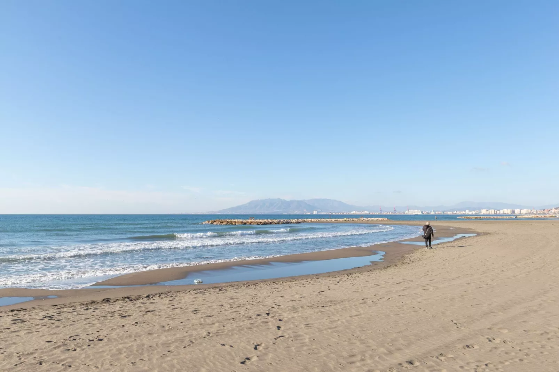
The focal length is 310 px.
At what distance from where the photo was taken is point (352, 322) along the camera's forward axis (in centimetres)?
575

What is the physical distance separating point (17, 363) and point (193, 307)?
3.32 m

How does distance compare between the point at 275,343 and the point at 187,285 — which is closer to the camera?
the point at 275,343

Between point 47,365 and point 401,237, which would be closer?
point 47,365

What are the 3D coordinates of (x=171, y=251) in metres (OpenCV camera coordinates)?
(-7.11, 4.30, 20.23)

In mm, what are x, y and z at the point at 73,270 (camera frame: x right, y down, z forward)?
(-8878, 3634, 13234)

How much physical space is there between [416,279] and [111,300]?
886 cm

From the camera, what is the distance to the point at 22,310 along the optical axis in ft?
24.0

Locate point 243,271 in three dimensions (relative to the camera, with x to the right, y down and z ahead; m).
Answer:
(-1.55, 3.65, 13.20)

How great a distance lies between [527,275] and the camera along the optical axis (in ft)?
31.0

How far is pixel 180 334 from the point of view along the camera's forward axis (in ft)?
17.5

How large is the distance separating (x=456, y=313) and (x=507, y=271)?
5.95m

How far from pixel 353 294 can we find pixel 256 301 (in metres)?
2.48

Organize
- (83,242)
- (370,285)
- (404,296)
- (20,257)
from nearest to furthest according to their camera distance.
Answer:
1. (404,296)
2. (370,285)
3. (20,257)
4. (83,242)

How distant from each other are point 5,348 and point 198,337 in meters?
2.97

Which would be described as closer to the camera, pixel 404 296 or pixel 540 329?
pixel 540 329

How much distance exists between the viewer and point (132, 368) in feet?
13.6

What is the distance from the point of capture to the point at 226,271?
1302 cm

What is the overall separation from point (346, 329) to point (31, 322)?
6291mm

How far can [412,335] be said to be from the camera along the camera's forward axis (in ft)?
16.6

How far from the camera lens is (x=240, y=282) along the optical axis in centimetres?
1057

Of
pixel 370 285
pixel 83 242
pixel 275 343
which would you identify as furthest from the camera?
pixel 83 242

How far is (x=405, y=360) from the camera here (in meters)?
4.23
